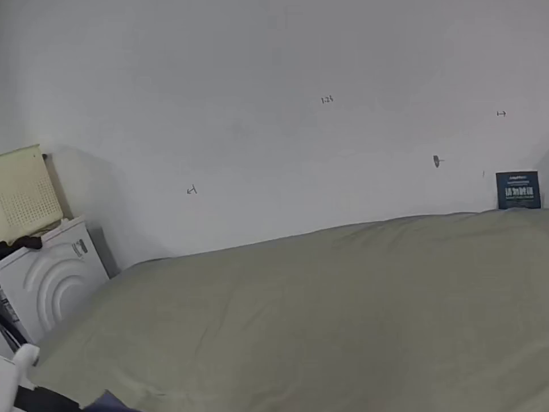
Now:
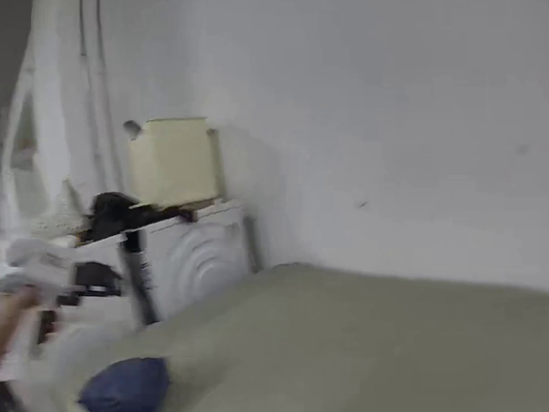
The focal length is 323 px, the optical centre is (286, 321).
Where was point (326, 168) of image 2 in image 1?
[152, 163]
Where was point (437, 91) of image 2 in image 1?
[239, 65]
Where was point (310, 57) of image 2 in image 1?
[122, 61]
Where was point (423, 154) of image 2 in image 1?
[235, 126]
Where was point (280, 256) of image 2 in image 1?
[131, 258]
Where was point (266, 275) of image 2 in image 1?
[122, 279]
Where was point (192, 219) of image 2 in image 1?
[39, 245]
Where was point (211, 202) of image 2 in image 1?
[57, 224]
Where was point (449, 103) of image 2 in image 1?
[251, 74]
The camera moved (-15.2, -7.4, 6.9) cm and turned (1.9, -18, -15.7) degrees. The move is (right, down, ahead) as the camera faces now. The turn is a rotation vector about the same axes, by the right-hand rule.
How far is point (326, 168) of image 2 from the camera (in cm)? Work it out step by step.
In image 1: (152, 163)
Lens distortion: too large to triangulate
Depth ≈ 129.6 cm
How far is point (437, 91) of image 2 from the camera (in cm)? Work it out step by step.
In image 1: (239, 65)
Lens distortion: too large to triangulate
Depth ≈ 87.2 cm
